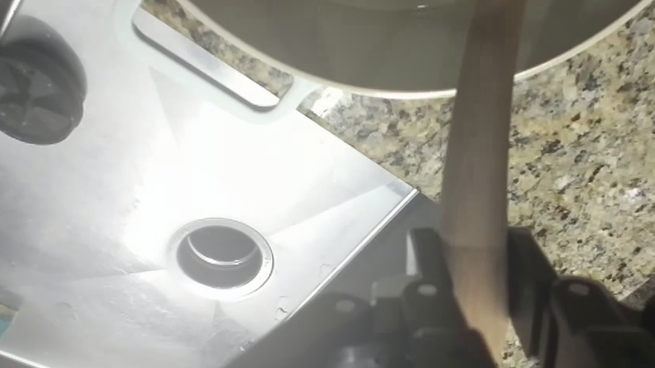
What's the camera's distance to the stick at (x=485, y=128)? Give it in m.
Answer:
0.167 metres
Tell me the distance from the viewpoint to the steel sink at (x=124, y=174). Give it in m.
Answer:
0.575 metres
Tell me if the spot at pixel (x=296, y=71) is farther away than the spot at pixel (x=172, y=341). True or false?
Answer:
false
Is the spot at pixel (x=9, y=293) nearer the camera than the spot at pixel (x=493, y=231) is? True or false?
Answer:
false
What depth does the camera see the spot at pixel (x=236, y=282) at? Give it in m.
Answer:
0.664 metres
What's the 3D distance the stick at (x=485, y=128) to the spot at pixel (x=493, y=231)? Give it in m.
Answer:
0.032 metres
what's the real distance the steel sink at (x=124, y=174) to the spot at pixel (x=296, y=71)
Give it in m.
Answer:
0.385 metres
